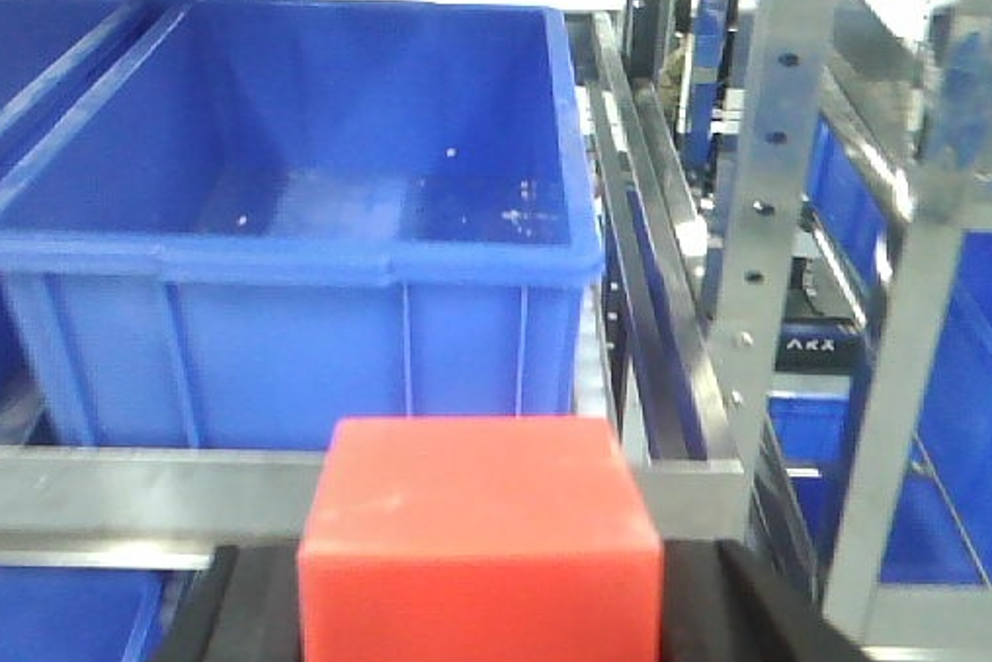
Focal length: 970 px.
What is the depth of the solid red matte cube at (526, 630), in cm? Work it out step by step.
True span ≈ 3.3 cm
Edge pixels: (303, 630), (659, 630)
Apparent span = 659 - 303 = 356 px
Distance from the camera = focal length · true span / apparent span = 970 · 3.3 / 356 = 9.0 cm
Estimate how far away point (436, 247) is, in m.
0.533
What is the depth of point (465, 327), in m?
0.562
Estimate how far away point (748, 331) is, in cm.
71.3
